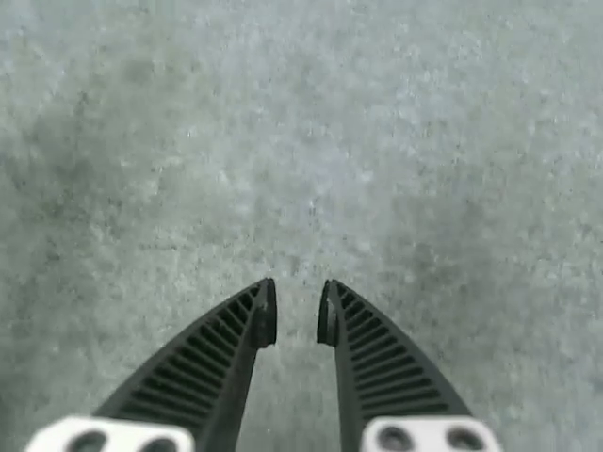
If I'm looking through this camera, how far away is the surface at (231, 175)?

12.8 inches.

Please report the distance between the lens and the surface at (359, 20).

14.2 inches.

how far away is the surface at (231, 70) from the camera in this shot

13.5 inches.

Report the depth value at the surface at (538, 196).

13.6 inches.

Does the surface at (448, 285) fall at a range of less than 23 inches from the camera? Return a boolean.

True

